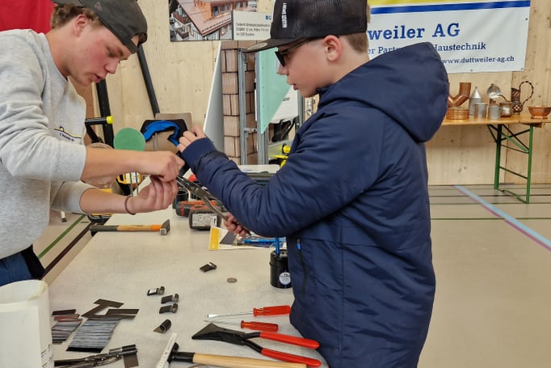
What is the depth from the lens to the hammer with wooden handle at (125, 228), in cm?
199.0
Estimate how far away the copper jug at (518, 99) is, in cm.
502.7
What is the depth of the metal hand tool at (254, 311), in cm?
126.4
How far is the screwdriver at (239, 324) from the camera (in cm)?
118.2
